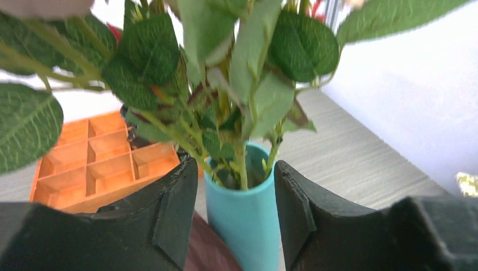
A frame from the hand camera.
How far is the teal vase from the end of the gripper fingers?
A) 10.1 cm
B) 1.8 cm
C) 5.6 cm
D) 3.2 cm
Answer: A
